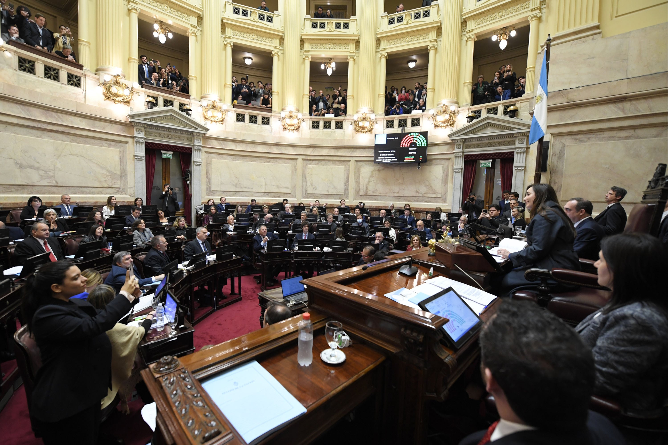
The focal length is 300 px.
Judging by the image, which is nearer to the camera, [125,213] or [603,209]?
[603,209]

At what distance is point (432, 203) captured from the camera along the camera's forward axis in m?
13.3

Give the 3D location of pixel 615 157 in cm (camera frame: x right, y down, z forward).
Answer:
(533, -123, 561)

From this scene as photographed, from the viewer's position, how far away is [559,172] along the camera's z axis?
20.6ft

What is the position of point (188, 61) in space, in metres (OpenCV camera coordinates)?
(-7.44, -8.22, 15.18)

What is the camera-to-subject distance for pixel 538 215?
110 inches

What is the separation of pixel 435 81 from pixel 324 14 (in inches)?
267

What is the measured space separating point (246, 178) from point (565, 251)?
1296 centimetres

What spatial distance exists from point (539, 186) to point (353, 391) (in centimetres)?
262

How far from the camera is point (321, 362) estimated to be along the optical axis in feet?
5.72

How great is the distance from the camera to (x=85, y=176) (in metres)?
10.1

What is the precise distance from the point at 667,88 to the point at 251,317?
805 cm

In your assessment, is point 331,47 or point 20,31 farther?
point 331,47

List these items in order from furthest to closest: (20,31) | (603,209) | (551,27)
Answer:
(20,31), (551,27), (603,209)

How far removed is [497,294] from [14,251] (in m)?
7.19

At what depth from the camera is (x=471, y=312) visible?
2041 mm

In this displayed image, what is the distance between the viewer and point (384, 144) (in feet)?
44.4

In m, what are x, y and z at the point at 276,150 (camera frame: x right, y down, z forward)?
(-2.76, -3.47, 14.20)

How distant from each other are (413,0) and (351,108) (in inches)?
306

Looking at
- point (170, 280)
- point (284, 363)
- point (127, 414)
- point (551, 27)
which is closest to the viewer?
point (284, 363)

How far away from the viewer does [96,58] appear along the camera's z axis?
10.5m

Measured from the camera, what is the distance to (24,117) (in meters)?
8.56
